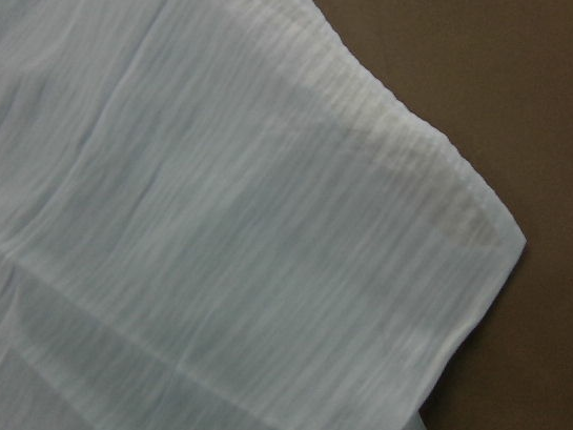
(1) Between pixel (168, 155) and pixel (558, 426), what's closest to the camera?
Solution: pixel (558, 426)
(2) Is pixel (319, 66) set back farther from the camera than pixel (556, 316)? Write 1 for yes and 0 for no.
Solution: 1
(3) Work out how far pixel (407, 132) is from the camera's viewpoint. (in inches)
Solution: 6.6
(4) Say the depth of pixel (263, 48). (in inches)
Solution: 7.2
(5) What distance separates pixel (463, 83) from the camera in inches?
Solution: 6.6
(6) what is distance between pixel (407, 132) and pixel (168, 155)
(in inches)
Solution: 3.4
